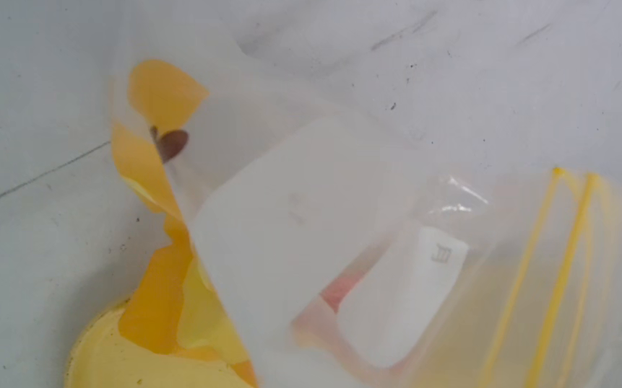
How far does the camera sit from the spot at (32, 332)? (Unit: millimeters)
Around 229 millimeters.
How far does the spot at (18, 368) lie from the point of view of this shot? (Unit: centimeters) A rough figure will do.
The spot at (18, 368) sits about 23 centimeters away.
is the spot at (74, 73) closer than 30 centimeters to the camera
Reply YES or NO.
YES
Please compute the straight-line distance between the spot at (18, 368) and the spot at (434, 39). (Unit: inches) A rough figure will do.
9 inches
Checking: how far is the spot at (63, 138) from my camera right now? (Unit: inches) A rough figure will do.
Roughly 9 inches.
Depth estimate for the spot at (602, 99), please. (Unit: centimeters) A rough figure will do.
Maybe 32 centimeters.
